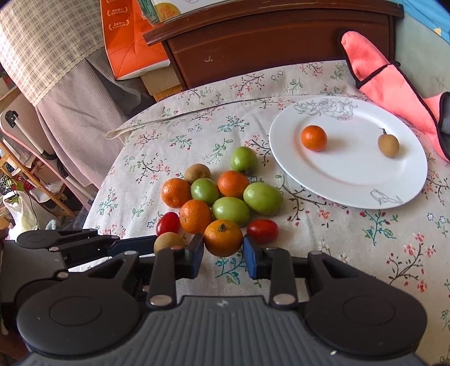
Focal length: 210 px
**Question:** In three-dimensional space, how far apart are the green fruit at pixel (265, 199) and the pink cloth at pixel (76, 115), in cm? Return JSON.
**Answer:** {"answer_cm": 55.6}

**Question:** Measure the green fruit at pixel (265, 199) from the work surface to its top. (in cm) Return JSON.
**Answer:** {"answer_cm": 2.4}

